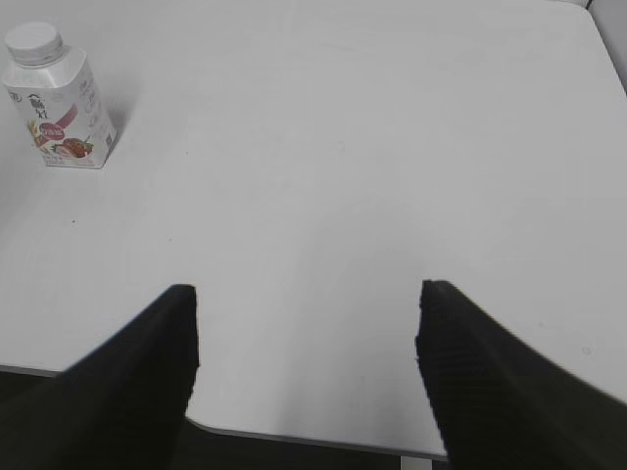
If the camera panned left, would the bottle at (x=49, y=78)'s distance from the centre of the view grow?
no
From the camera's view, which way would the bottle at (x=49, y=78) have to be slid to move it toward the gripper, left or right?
right
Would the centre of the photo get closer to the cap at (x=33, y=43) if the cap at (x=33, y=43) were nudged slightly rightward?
yes
